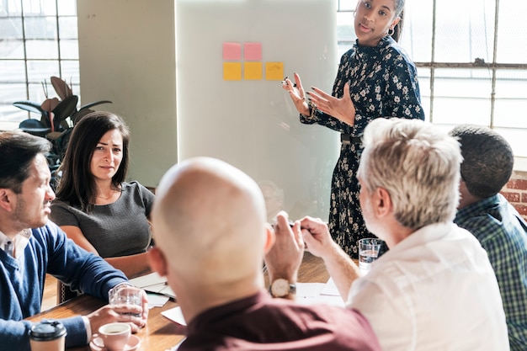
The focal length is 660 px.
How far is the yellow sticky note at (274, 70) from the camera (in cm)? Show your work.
Endpoints: (274, 61), (274, 80)
True size ≈ 12.2 cm
Apparent size = 80 − 61 = 19 px
Depth = focal length × true size ÷ apparent size = 660 × 12.2 ÷ 19 = 423.8 cm
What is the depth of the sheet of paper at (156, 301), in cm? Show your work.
Endpoints: (147, 298), (169, 298)
True size ≈ 7.3 cm
Apparent size = 169 − 147 = 22 px
Depth = focal length × true size ÷ apparent size = 660 × 7.3 ÷ 22 = 219.0 cm
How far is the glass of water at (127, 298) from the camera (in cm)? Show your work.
Endpoints: (125, 282), (125, 314)
True size ≈ 9.9 cm
Apparent size = 314 − 282 = 32 px
Depth = focal length × true size ÷ apparent size = 660 × 9.9 ÷ 32 = 204.2 cm
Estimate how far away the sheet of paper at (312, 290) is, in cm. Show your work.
Endpoints: (296, 286), (324, 286)
True size ≈ 9.5 cm
Apparent size = 324 − 296 = 28 px
Depth = focal length × true size ÷ apparent size = 660 × 9.5 ÷ 28 = 223.9 cm
